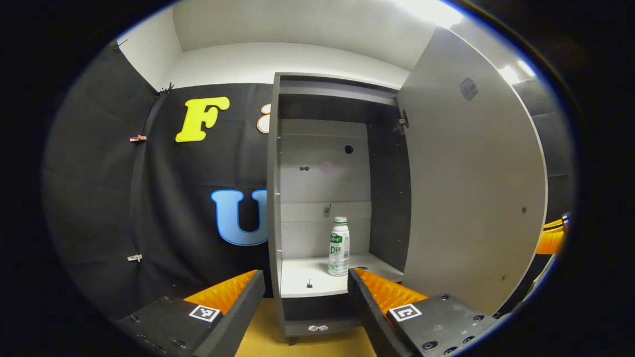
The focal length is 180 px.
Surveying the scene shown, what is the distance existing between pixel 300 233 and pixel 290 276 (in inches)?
8.28

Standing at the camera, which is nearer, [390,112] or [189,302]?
[189,302]

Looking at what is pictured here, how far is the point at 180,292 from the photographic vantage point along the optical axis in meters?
0.565

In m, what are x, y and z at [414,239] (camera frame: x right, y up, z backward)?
(0.260, -0.177, -0.397)

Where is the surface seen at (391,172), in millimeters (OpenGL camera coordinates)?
(247, 25, -553)

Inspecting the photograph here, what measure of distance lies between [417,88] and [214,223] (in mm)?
986

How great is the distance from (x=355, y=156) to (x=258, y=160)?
0.462 meters

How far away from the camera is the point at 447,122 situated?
0.297m

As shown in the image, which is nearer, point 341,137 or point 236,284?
point 236,284

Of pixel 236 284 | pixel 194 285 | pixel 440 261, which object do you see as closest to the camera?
pixel 236 284

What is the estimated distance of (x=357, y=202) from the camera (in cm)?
69.8

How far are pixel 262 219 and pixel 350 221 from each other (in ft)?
1.334

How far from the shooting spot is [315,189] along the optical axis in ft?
2.201

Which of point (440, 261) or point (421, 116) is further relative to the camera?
point (421, 116)

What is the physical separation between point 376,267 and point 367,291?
1.614ft

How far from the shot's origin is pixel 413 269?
14.31 inches

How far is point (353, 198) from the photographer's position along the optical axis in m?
0.697

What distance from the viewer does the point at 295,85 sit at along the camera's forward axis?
1.390 feet

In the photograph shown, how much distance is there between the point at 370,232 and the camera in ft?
2.234

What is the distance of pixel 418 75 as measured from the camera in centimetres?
35.3

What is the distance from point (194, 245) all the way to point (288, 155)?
679mm

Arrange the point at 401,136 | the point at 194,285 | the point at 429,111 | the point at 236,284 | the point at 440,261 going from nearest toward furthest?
the point at 236,284
the point at 440,261
the point at 429,111
the point at 401,136
the point at 194,285

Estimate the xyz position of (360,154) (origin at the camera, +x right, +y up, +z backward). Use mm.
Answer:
(184, 116, -733)
